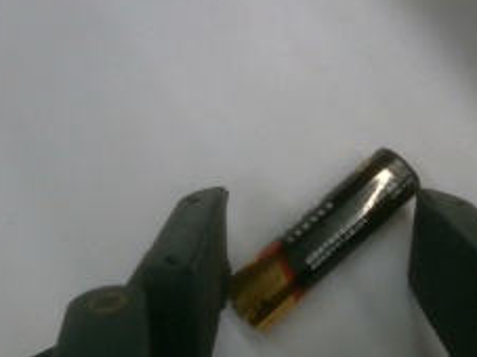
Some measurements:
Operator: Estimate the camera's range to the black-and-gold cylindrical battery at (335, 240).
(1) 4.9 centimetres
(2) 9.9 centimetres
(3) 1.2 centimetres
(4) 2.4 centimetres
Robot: (2)
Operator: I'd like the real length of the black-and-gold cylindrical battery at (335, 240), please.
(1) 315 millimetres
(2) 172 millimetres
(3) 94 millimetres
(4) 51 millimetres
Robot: (4)
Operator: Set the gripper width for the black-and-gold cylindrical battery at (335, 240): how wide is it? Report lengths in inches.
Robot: 0.5 inches
